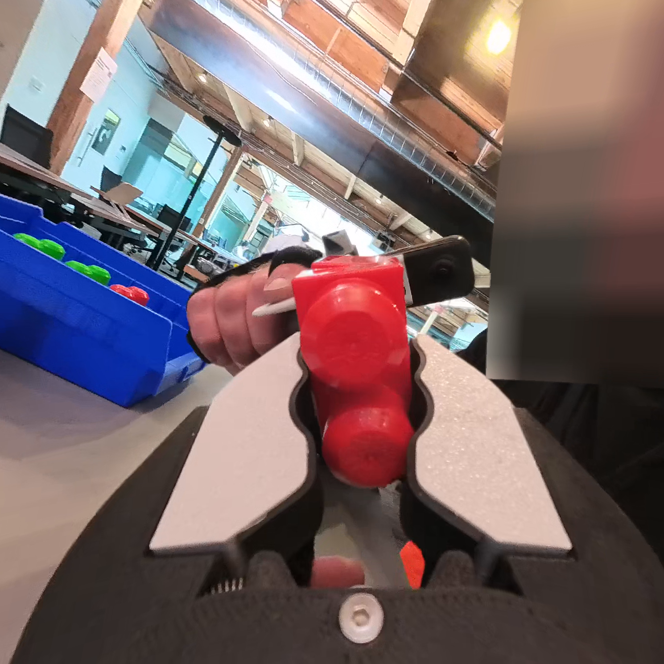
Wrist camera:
(1) What's the camera's distance to the spot at (391, 571)?
(1) 7.7cm
(2) 32.0cm
(3) 12.3cm
(4) 19.9cm
Solution: (2) 32.0cm
(2) What's the z-distance of the spot at (17, 130) from the camera?
(1) 317.4cm
(2) 205.6cm
(3) 490.2cm
Solution: (1) 317.4cm
(3) How far into the scene is the spot at (76, 14), counting from the camera?
(1) 532.8cm
(2) 362.2cm
Solution: (1) 532.8cm
(4) How far does the spot at (165, 547) sit from the spot at (76, 14)?
(1) 735.2cm
(2) 1282.5cm
(3) 421.5cm
(4) 241.6cm
Solution: (1) 735.2cm
(5) Which is nearer in depth, the spot at (327, 462) or the spot at (165, 547)?
(1) the spot at (165, 547)
(2) the spot at (327, 462)
Solution: (1) the spot at (165, 547)
(6) If you stretched a string from the spot at (391, 571) straight to the spot at (17, 130), how long would it be?
(1) 128.2cm
(2) 415.5cm
(3) 71.2cm
(4) 230.8cm
Solution: (2) 415.5cm
